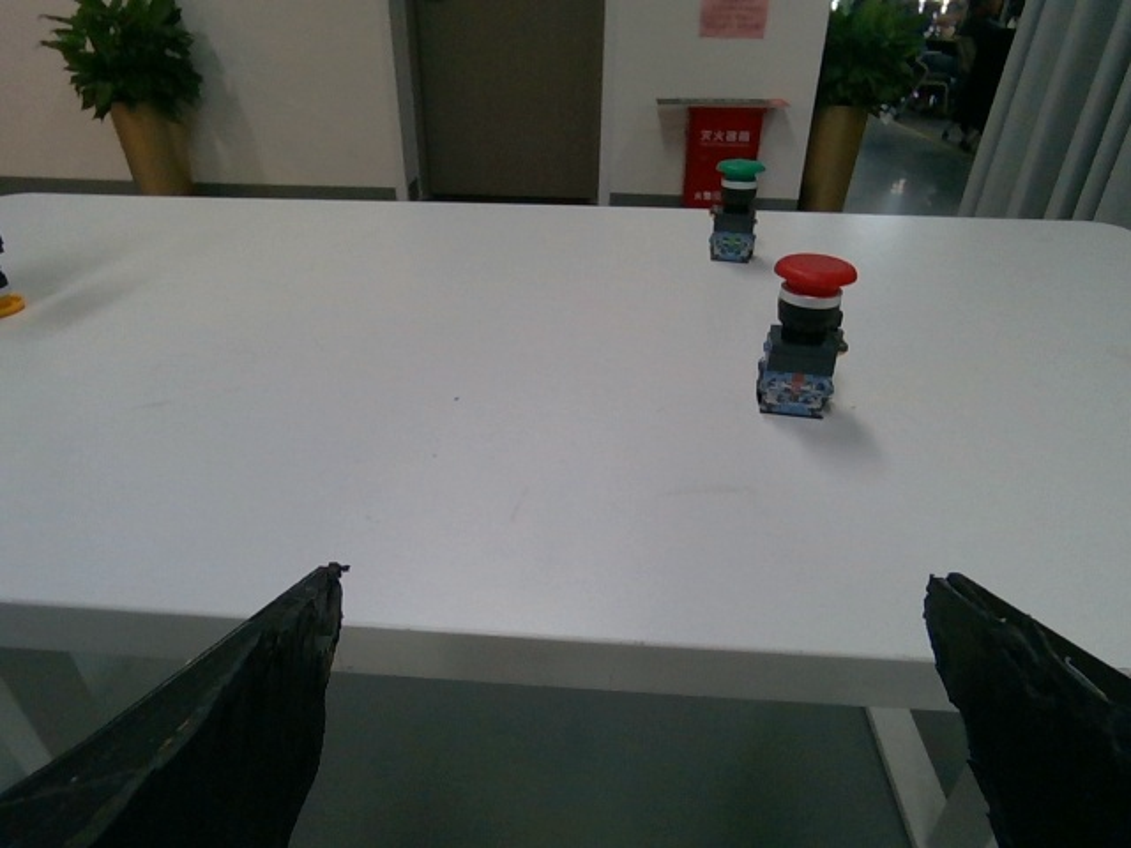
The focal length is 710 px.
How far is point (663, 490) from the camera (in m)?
0.314
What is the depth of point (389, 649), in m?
0.248
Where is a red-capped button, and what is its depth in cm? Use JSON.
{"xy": [815, 274], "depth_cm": 33.1}
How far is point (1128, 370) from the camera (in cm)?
42.1
